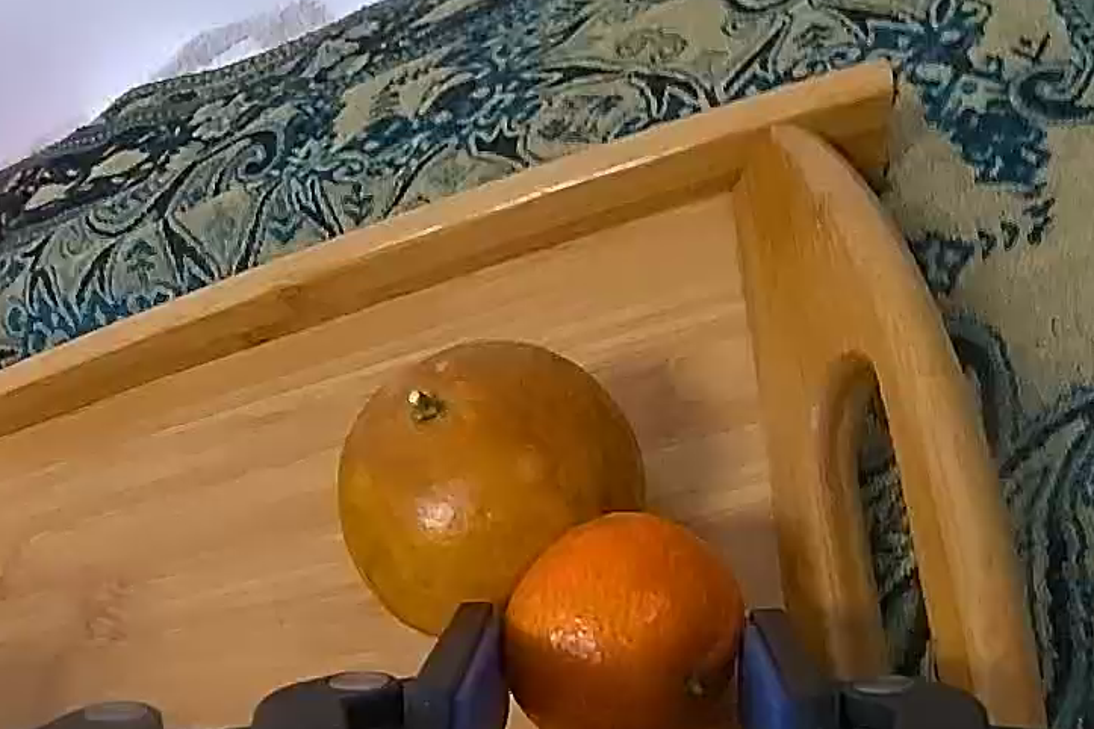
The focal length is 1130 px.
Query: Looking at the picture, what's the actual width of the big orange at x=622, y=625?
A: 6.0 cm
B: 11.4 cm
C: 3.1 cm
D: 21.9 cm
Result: C: 3.1 cm
